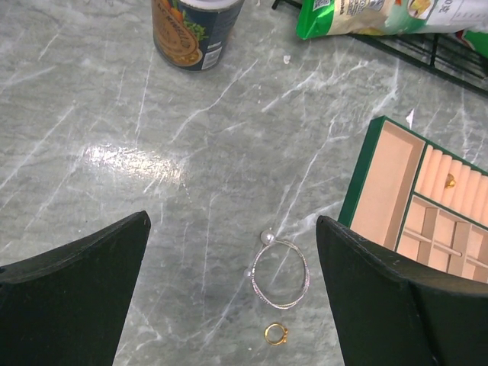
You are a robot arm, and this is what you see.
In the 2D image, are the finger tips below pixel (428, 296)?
no
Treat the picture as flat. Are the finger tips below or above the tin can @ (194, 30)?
below
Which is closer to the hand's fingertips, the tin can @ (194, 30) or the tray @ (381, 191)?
tin can
